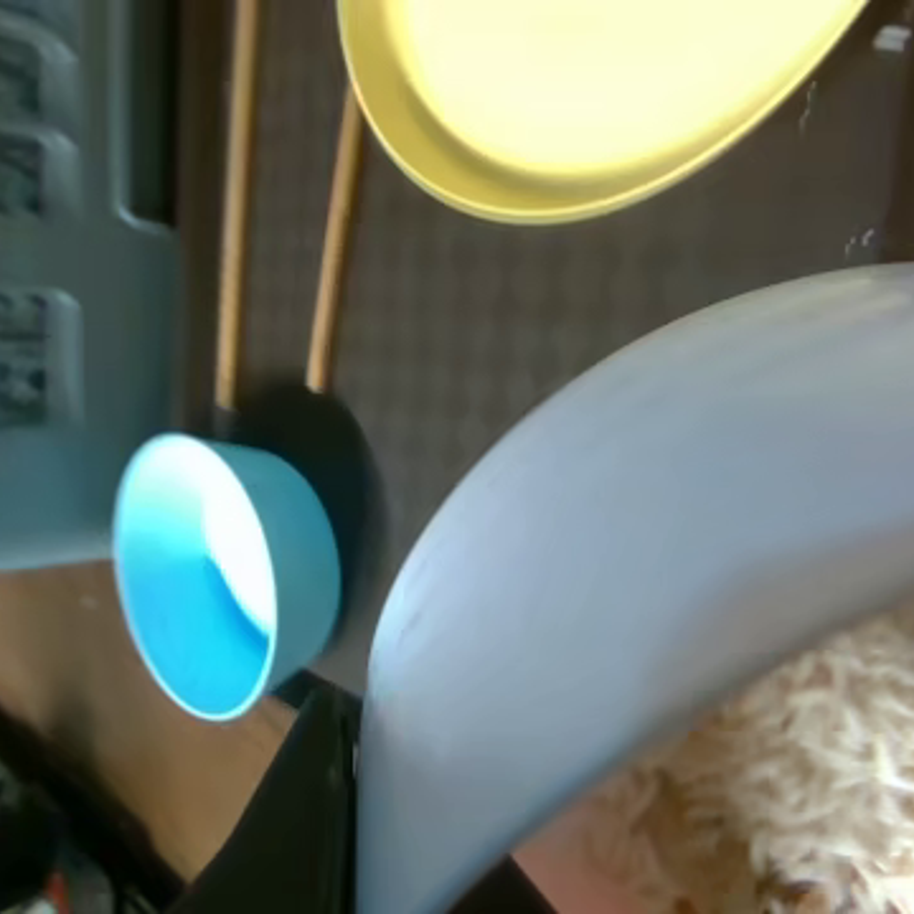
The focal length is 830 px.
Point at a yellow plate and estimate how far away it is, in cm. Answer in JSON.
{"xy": [547, 102], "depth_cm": 25.6}
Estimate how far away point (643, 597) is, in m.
0.068
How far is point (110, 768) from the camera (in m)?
0.521
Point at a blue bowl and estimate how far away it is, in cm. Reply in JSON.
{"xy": [224, 536], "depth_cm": 39.9}
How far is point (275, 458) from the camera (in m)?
0.355
